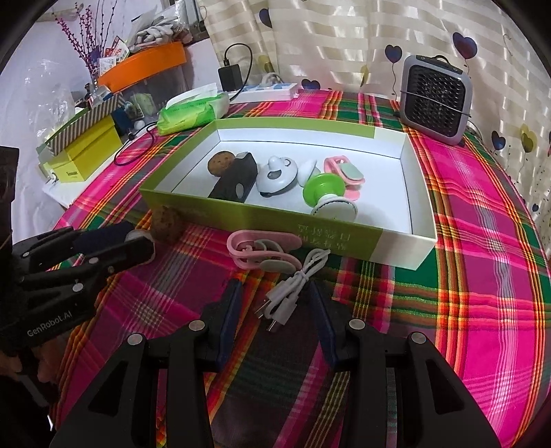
What's the distance to the surface at (252, 200) from the camera position in centimetres? Answer in a sentence.

The distance from the camera to the surface at (252, 200) is 18 cm.

Checking: how far is the surface at (344, 248) from my camera right now in centimetres? Answer in a sentence.

Seen from the camera, the surface at (344, 248) lies at a depth of 13 cm.

At what distance from the camera does the surface at (361, 192) appear in centimetres? Answer in a sentence.

The surface at (361, 192) is at a depth of 18 cm.

Give me the range from the camera to the surface at (310, 207). (Unit: centimetres) Answer in a sentence.

Relative to the camera, the surface at (310, 207) sits at a depth of 17 cm.

Which is nearer to us in this shot, the surface at (417, 227) or the surface at (210, 379)? Answer in a sentence.

Of the surface at (417, 227) and the surface at (210, 379), the lower depth value goes to the surface at (210, 379).

Give the depth of the surface at (221, 221) relative to the camera. (Unit: centimetres) Answer in a sentence.

The camera is separated from the surface at (221, 221) by 16 cm.

